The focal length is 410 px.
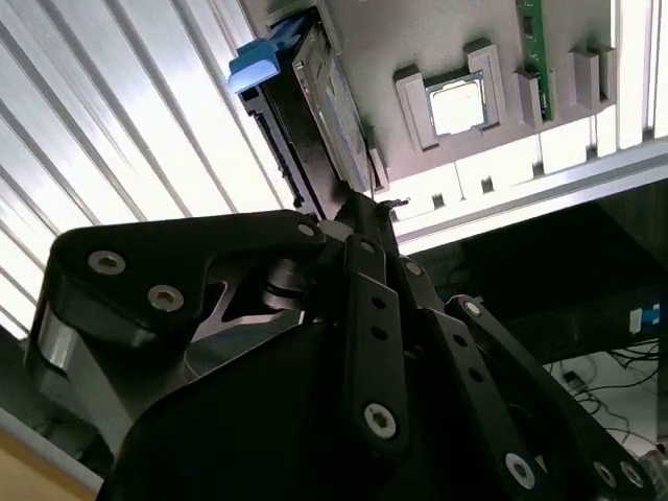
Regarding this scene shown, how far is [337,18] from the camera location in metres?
0.255

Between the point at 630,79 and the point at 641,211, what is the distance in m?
1.141

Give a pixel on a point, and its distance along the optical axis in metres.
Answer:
(360, 207), 0.149 metres

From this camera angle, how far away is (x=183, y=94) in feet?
0.954

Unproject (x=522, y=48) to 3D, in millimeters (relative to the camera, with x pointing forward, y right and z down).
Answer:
(262, 122, -128)

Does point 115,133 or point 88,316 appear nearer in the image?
point 88,316

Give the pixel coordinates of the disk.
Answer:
(326, 94)

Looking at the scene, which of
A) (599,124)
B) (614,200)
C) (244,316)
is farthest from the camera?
(614,200)

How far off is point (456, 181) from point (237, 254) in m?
0.267

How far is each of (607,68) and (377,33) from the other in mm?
141

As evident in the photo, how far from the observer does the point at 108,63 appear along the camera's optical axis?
27.9 centimetres

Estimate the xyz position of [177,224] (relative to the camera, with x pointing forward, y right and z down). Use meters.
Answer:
(0.091, -0.034, -0.005)

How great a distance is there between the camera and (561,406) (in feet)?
0.300

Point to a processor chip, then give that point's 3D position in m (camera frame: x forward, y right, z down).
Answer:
[456,104], at (0.272, 0.082, -0.095)

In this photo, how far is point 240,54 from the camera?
13.4 centimetres

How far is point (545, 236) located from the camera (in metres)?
1.188

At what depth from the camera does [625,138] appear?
0.302 metres

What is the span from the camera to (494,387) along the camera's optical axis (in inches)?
3.25

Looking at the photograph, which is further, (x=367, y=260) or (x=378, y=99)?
(x=378, y=99)

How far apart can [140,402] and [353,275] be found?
0.053 meters
